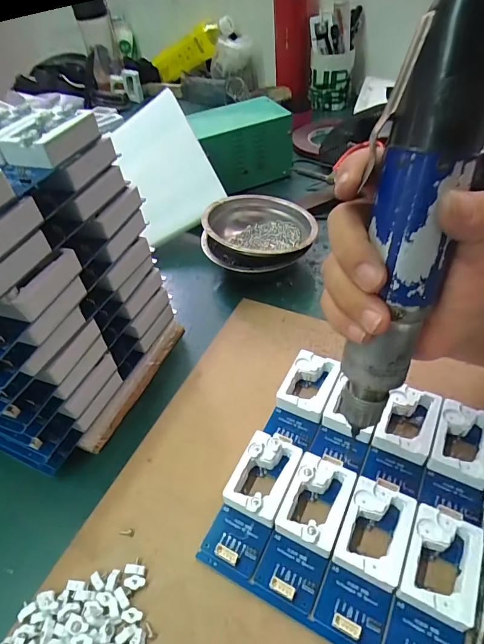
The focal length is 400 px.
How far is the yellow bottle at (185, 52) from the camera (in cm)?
83.8
